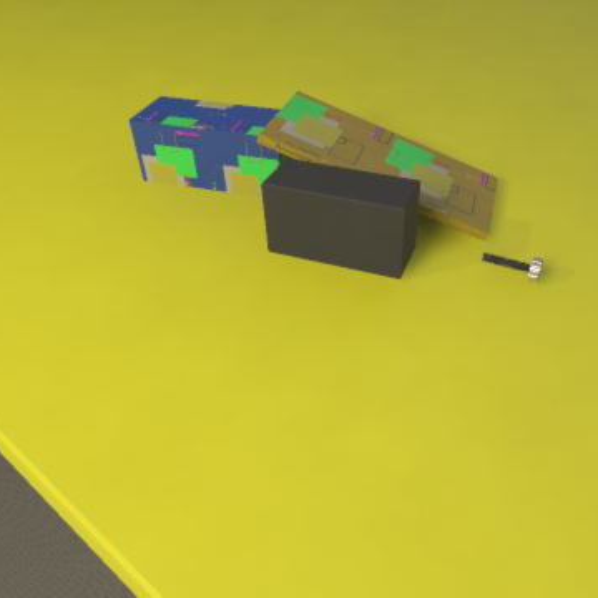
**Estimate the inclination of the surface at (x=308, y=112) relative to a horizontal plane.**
Around 18 deg

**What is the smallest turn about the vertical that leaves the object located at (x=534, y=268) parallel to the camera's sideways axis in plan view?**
Around 29 deg

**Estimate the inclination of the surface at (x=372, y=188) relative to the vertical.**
Around 90 deg

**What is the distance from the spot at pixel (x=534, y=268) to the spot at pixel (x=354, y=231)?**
Around 104mm

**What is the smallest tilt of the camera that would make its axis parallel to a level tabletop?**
Around 40 deg

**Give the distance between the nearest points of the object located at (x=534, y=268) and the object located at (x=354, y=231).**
Around 42mm

